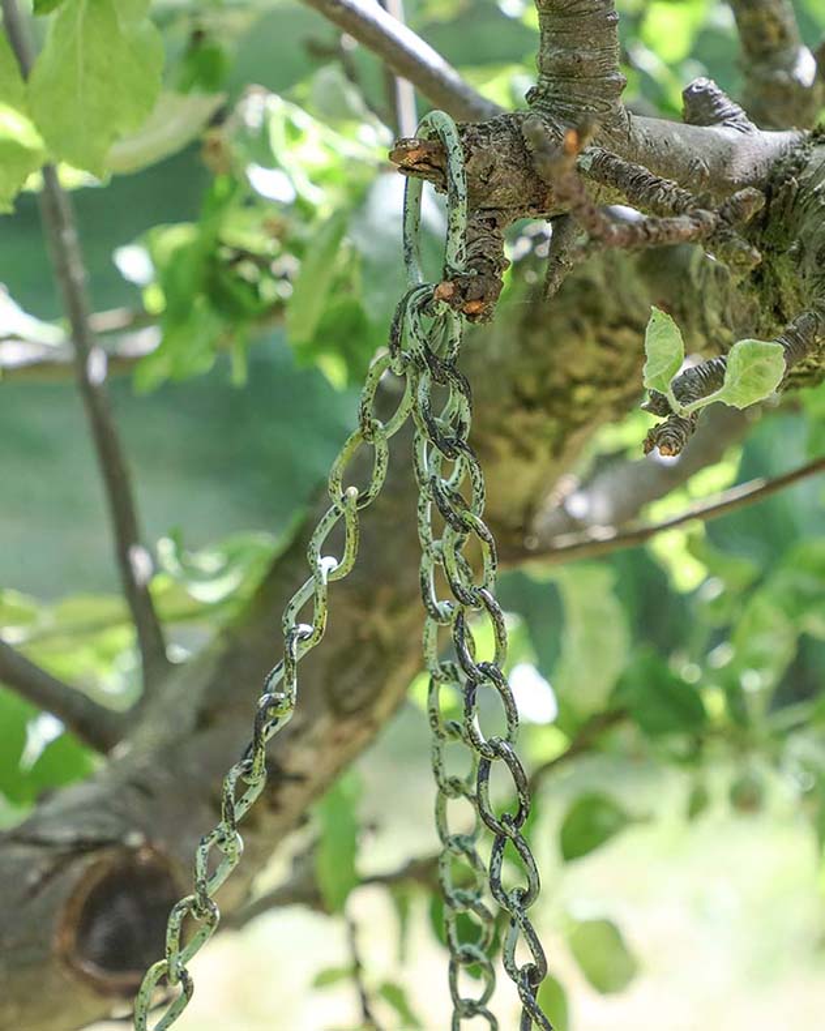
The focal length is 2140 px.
The width across the green leaf at 589,637 works out to 3.7 cm.
Along the camera's viewing axis, the green leaf at 589,637 is 117.3 cm out.
Measured along its longest side, the green leaf at 589,637 is about 8.2 cm.
Looking through the camera, the chain at 276,704 is about 68.7 cm away.
